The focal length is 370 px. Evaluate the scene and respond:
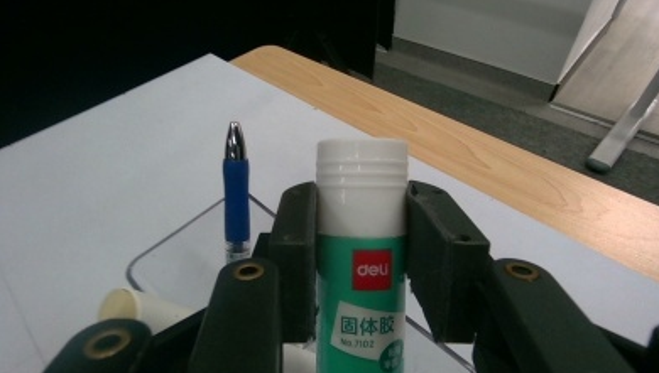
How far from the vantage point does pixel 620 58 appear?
5.471ft

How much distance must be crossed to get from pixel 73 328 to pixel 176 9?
842 mm

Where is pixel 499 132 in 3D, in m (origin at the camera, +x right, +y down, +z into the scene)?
(0.629, -0.200, 1.360)

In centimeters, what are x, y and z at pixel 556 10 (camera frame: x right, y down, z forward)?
(80.3, -62.1, 129.8)

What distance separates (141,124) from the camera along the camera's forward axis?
0.393 m

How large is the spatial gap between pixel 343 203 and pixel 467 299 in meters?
0.035

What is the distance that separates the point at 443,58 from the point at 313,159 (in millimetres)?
1550

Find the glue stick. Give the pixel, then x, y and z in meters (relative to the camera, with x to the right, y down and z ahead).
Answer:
(360,269), at (0.007, 0.019, 0.085)

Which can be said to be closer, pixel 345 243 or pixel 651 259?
pixel 345 243

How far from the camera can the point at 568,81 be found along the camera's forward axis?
155.1 centimetres

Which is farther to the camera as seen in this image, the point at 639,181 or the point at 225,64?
the point at 639,181

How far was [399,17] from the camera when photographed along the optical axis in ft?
5.692

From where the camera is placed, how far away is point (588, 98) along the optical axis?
57.65 inches

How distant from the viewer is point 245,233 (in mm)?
170

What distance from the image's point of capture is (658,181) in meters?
1.132

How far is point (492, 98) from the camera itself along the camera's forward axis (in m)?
1.504

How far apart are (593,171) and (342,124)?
1155 millimetres

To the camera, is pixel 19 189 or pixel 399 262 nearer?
pixel 399 262
